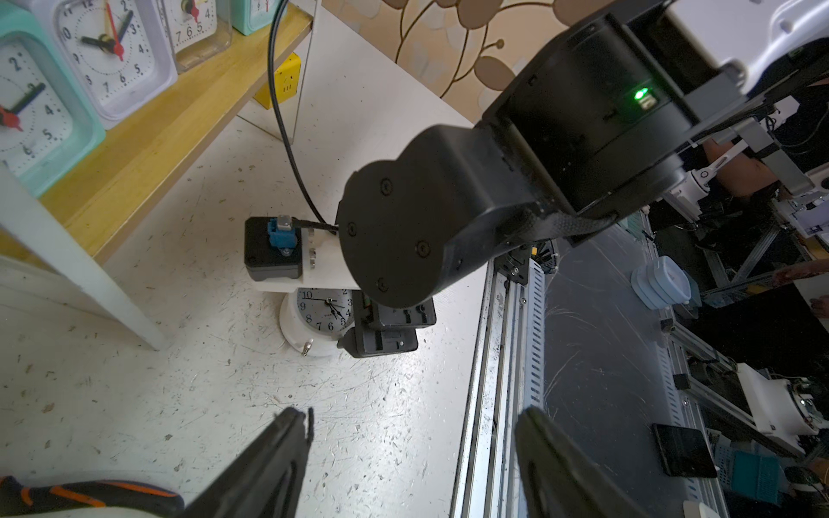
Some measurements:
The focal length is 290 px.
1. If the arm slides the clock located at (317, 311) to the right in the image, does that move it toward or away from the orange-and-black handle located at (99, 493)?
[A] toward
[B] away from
B
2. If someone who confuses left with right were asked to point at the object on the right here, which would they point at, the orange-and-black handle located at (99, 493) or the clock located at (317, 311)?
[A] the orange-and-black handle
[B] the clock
A
